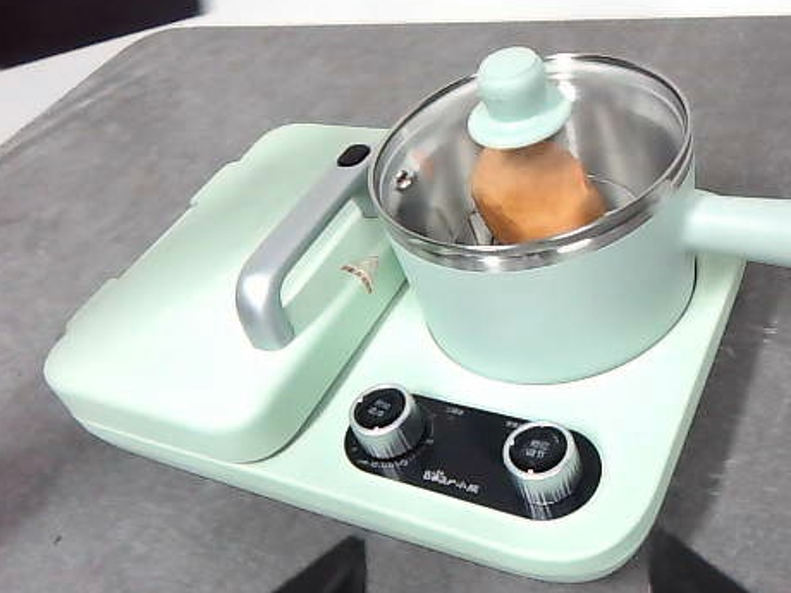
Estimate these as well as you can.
**Question:** Does the hand's line of travel pass the potato at x=533, y=196 at a distance of 1 centimeter or less? Yes or no?
**Answer:** No

**Question:** Does the hand's line of travel pass the steamer at x=557, y=317 at a distance of 2 centimeters or less? Yes or no?
**Answer:** No

**Question:** How much further along its pointing direction must the tool tip go to reach the level of the potato at x=533, y=196? [centimetres] Digits only.
**Answer:** 26.6

**Question:** How far must you still advance to be level with the steamer at x=557, y=317? [centimetres] Digits only.
**Answer:** 23.5

